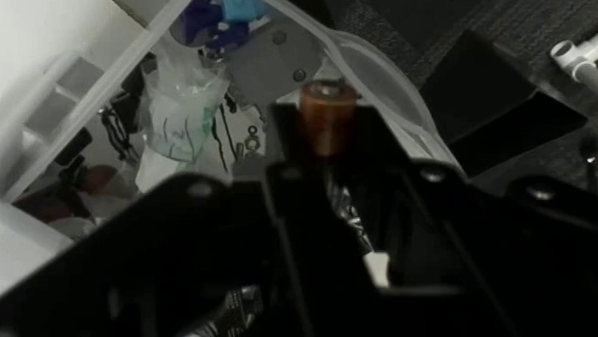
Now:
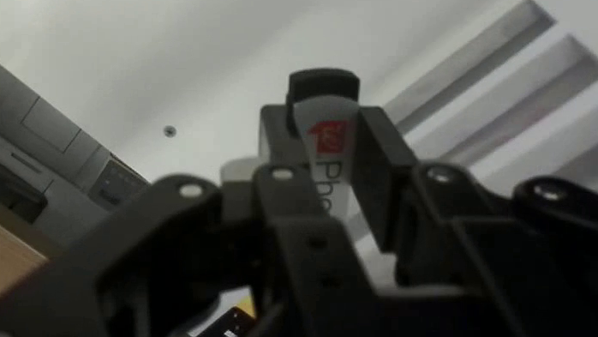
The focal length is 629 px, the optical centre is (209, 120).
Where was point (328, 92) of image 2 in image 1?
moved
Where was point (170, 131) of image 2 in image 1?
out of view
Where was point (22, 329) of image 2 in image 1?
on the gripper
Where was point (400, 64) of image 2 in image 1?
out of view
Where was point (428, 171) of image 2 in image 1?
on the gripper
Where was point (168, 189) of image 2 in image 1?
on the gripper
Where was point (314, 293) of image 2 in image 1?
on the gripper
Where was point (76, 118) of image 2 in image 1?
out of view
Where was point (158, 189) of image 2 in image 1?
on the gripper
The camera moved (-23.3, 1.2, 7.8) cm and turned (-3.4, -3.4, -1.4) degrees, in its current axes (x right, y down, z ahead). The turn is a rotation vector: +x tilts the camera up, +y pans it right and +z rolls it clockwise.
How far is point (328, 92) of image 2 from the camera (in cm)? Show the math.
Same point in image 1: it moved, so can't triangulate
Estimated depth ≈ 17.2 cm
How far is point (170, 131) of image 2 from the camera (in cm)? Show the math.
Same point in image 1: out of view, so can't triangulate
Estimated depth ≈ 38.4 cm
